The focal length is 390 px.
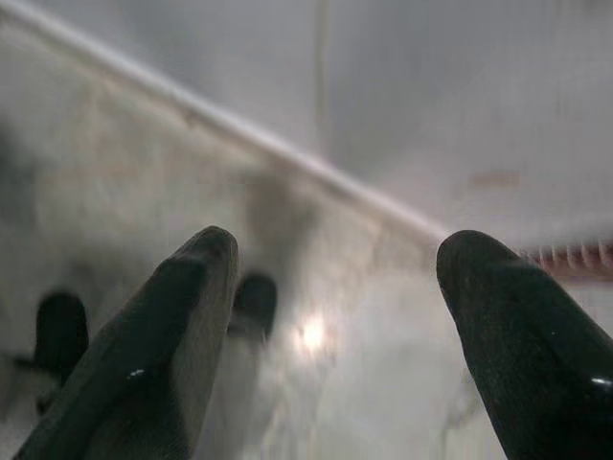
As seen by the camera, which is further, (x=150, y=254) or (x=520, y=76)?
(x=150, y=254)

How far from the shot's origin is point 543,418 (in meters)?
0.061

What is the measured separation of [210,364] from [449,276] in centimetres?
6.0

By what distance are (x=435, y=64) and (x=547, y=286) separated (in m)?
0.232

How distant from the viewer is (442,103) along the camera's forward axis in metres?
0.299

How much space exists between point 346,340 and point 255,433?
197 mm

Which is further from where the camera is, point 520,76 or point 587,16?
point 520,76

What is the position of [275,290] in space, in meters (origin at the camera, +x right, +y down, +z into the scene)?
(-0.049, 0.101, 0.615)

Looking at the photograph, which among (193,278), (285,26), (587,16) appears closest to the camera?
(193,278)

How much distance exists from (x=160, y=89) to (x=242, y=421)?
1.731 ft

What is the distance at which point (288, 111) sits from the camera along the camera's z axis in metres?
0.460

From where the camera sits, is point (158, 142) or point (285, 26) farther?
point (158, 142)

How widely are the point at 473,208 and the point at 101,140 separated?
0.568m

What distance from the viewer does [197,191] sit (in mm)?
624

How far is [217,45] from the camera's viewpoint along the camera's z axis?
0.395 meters

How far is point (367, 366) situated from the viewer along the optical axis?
0.609 meters

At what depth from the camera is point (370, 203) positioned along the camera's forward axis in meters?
0.613

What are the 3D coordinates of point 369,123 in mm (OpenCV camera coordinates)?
(63, -104, 388)

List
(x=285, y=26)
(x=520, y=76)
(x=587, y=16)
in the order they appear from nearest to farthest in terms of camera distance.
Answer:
(x=587, y=16)
(x=520, y=76)
(x=285, y=26)

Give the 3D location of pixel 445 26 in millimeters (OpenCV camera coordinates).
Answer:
(82, -119, 228)

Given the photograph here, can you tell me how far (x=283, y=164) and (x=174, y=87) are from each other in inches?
7.73

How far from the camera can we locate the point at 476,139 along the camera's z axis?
32.4 centimetres

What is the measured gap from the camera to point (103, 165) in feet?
2.047
